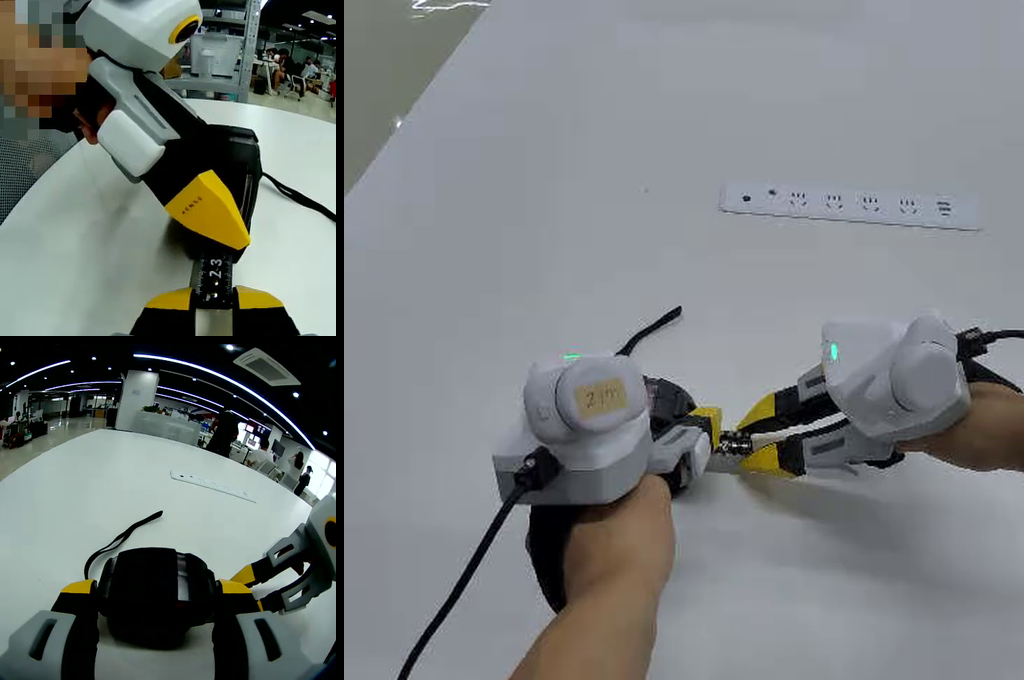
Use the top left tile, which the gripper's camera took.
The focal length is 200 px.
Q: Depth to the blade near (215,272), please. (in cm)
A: 11.7 centimetres
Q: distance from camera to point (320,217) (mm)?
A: 166 millimetres
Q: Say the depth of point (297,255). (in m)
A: 0.136 metres
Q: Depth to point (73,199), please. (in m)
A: 0.220 metres
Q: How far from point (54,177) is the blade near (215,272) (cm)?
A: 25.2 centimetres
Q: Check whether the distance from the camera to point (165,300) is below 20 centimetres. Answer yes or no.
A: yes
